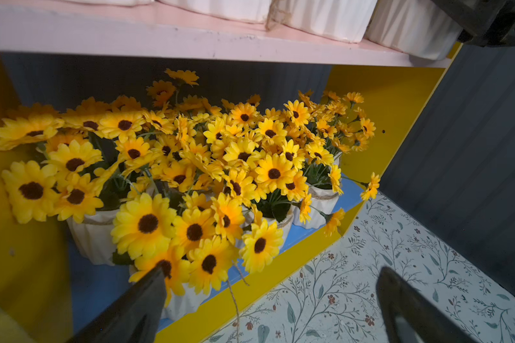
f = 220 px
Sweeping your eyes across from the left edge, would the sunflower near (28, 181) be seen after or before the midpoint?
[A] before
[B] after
A
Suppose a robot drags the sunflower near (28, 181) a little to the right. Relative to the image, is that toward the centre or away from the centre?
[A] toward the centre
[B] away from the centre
A
